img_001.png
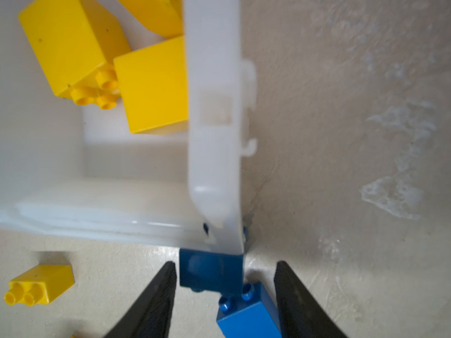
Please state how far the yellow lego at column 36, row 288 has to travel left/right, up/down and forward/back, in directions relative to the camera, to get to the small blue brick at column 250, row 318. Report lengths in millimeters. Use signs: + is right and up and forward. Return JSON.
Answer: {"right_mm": 145, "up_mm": -6, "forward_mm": -18}
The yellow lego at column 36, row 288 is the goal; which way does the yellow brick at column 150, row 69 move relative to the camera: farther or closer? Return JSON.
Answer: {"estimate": "farther"}
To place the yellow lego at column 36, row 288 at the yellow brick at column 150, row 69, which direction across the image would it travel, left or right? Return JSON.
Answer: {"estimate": "right"}
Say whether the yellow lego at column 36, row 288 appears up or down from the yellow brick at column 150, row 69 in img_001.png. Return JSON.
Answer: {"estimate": "down"}
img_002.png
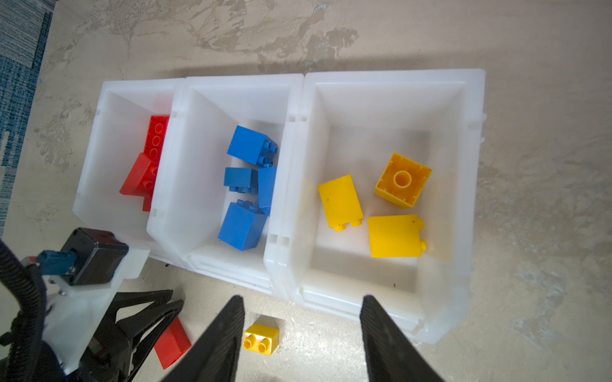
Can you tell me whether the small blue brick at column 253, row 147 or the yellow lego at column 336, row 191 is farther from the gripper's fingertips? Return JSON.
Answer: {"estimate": "small blue brick"}
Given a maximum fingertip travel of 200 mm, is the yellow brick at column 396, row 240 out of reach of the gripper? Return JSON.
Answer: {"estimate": false}
